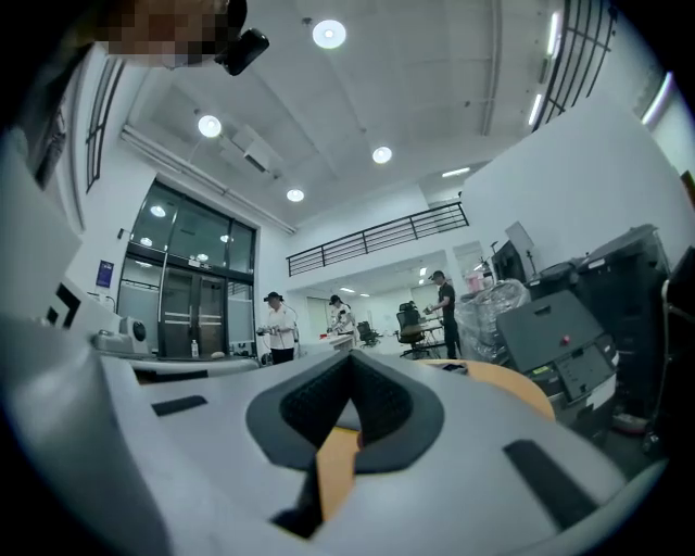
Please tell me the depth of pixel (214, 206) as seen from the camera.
~148.8 inches
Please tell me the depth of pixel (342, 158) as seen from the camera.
~186.9 inches
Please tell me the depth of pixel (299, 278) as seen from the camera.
~222.2 inches
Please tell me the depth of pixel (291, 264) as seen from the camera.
~237.1 inches
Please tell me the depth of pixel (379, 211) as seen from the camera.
~200.5 inches
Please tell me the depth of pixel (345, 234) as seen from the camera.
~211.9 inches
